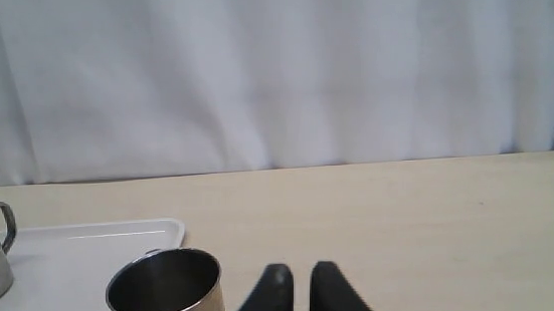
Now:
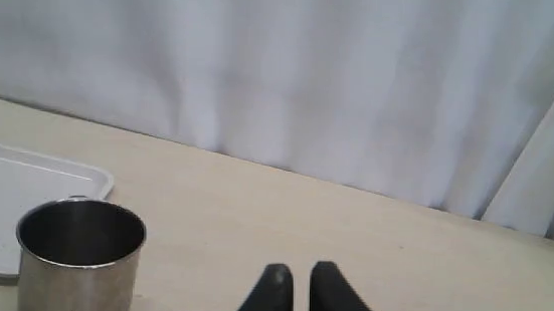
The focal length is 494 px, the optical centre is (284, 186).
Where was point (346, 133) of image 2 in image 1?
[389, 109]
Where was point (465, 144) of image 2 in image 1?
[515, 79]
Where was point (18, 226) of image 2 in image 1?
[106, 295]
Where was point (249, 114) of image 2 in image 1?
[289, 123]
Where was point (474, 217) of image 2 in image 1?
[551, 148]
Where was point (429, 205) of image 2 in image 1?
[500, 151]
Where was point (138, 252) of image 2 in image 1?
[218, 286]
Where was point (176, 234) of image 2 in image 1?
[253, 258]
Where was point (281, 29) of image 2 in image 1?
[292, 32]
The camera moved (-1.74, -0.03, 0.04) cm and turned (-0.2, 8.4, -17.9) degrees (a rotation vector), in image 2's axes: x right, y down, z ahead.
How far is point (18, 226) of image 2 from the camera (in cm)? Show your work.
In image 1: (106, 295)
Lens distortion: small
Corrected for the turn = (106, 295) rotated by (0.2, -8.4, 17.9) degrees = (-7, 225)
Parallax in x = -7 - 18 = -25 px
Pixels from centre = -7 - 284 = -291 px
Depth = (focal length × move right - pixels from centre × move ahead) / parallax = (494 × (-1.74) - (-291) × 0.04) / (-25) = (-859.56 - (-11.64)) / (-25) = -847.92 / (-25) = 33.9 cm
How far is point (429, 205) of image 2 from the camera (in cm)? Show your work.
In image 1: (500, 151)
Lens distortion: small
Corrected for the turn = (500, 151) rotated by (0.2, -8.4, 17.9) degrees = (420, 205)
Parallax in x = 420 - 429 = -9 px, too small to triangulate
Estimated depth ≈ 74.0 cm
